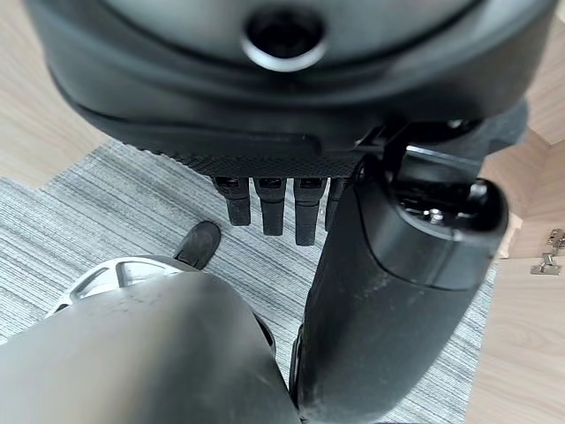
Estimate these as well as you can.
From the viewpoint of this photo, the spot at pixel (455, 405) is 513 millimetres away.
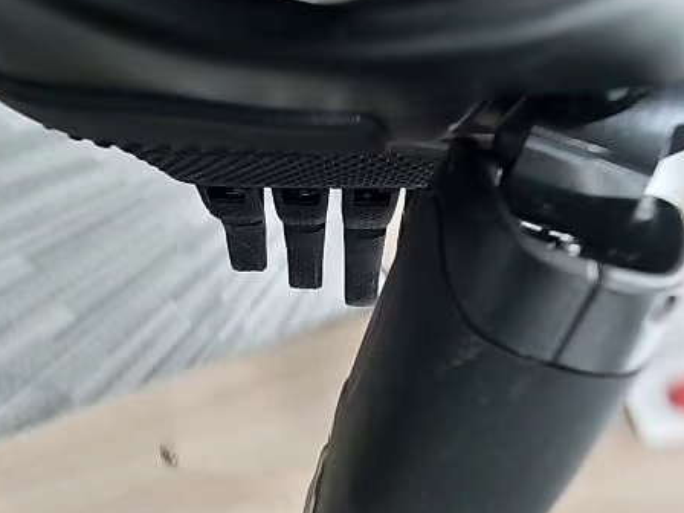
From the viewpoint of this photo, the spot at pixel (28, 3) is 46 millimetres away.
